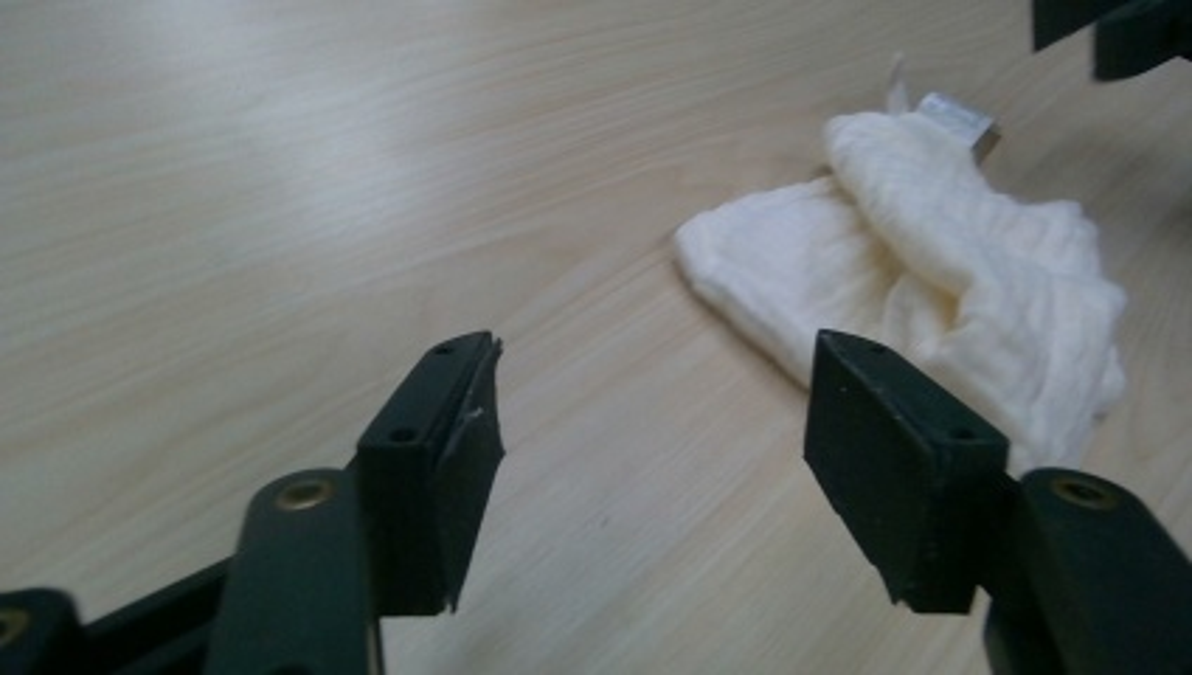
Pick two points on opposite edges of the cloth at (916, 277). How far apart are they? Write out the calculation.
Physical size ≈ 13.6 cm
Edge pixels: (790, 185), (1103, 414)
Size in the image = √((1103 − 790)² + (414 − 185)²) = 388 px
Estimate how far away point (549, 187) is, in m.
0.239
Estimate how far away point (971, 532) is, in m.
0.068
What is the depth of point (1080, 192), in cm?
29.7
